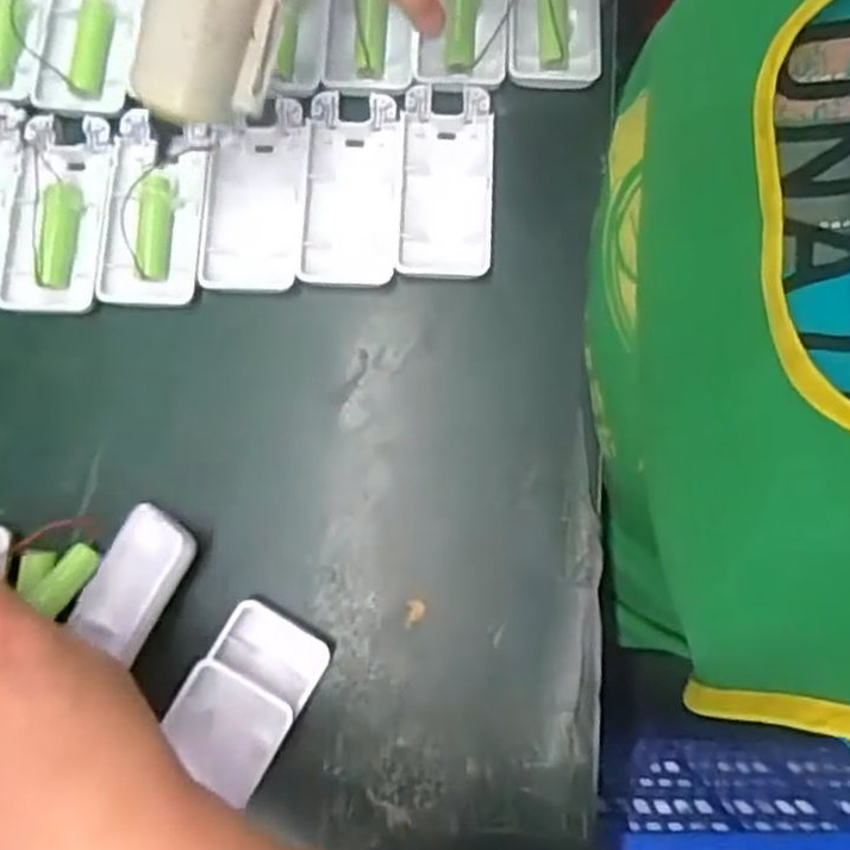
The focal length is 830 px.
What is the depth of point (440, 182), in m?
0.399
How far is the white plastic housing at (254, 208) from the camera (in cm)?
39.6
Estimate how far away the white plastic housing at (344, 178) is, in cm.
39.9
